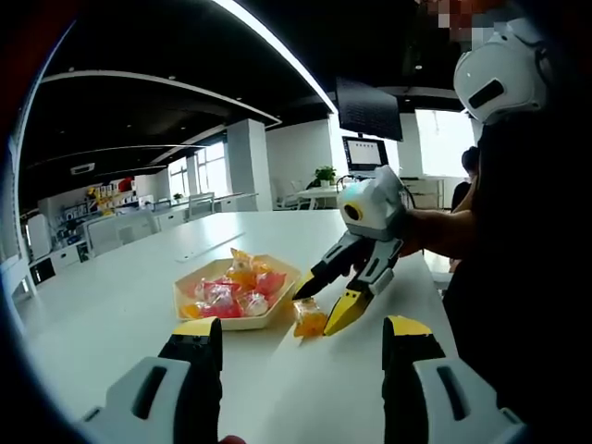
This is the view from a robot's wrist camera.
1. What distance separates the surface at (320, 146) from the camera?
About 422.4 centimetres.
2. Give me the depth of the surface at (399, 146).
The depth is 363.6 centimetres.
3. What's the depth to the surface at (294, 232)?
Roughly 64.8 centimetres.
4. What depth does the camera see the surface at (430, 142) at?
Estimated at 330.2 centimetres.
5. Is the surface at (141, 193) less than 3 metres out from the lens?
no
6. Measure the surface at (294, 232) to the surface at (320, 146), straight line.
I get 404.9 centimetres.
